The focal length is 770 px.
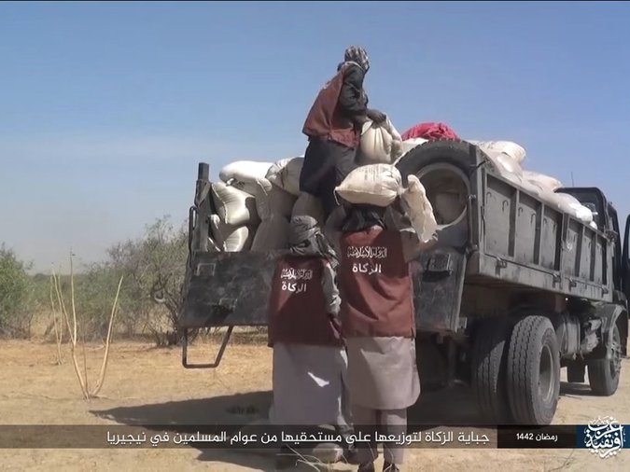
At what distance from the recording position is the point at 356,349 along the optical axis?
4.49m

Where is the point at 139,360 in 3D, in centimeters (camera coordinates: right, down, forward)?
(-276, 196, 1224)

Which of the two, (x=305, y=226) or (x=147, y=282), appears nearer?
(x=305, y=226)

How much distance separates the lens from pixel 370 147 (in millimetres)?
5587

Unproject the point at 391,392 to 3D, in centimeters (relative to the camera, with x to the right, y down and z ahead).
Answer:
(44, 90, 443)

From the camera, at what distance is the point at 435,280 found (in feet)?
17.1

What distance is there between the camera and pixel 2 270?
1541 centimetres

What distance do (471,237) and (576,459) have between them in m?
1.90

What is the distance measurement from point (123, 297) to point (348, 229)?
1221 centimetres

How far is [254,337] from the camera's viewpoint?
1621 centimetres

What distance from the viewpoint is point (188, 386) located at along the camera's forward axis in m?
9.37

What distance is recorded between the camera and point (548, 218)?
6.74 metres

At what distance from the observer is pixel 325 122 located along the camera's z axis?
18.1 feet

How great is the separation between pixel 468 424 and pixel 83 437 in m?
3.10

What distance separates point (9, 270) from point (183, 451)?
11.2 meters

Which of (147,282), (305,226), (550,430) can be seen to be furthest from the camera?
(147,282)

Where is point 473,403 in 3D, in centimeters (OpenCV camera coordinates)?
(161, 170, 778)

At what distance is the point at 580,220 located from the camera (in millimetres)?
7637

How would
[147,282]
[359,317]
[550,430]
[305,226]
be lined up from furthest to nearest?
[147,282] > [550,430] > [305,226] > [359,317]

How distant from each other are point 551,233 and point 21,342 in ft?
36.7

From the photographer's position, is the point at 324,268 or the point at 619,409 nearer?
the point at 324,268

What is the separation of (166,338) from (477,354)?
31.8ft

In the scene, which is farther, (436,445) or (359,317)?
(436,445)
